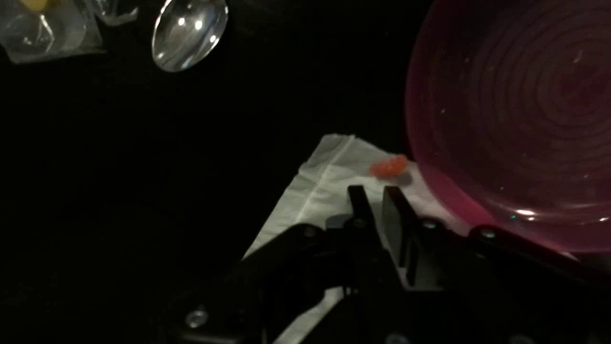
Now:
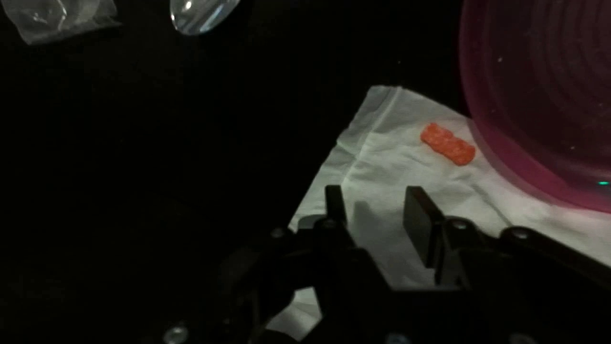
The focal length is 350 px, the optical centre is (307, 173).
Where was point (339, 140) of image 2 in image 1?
[300, 170]
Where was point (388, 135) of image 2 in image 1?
[344, 168]
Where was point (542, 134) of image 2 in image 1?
[475, 175]
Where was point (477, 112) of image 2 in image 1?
[419, 155]
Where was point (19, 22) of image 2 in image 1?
[8, 44]
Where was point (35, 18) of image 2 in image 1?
[24, 41]
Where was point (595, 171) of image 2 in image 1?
[518, 210]
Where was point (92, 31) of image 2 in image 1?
[78, 55]
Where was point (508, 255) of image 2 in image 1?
on the gripper
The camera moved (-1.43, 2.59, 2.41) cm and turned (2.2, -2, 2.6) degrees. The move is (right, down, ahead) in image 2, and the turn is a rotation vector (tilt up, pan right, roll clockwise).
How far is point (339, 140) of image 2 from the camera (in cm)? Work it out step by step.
Match in image 1: (300, 170)
Lens distortion: small
Without the rotation = (300, 170) rotated by (-2.2, 2, -2.6) degrees = (312, 183)
Disparity in y = 183 - 140 = 43 px
Pixels from centre = 183 - 173 = 10 px
Depth = (focal length × move down - pixels from centre × move ahead) / disparity = (350 × 2.59 - 10 × 2.41) / 43 = (906.5 - 24.1) / 43 = 882.4 / 43 = 20.5 cm
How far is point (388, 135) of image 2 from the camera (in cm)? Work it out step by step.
Match in image 1: (344, 168)
Lens distortion: small
Without the rotation = (344, 168) rotated by (-2.2, 2, -2.6) degrees = (356, 179)
Disparity in y = 179 - 135 = 44 px
Pixels from centre = 179 - 173 = 6 px
Depth = (focal length × move down - pixels from centre × move ahead) / disparity = (350 × 2.59 - 6 × 2.41) / 44 = (906.5 - 14.46) / 44 = 892.04 / 44 = 20.3 cm
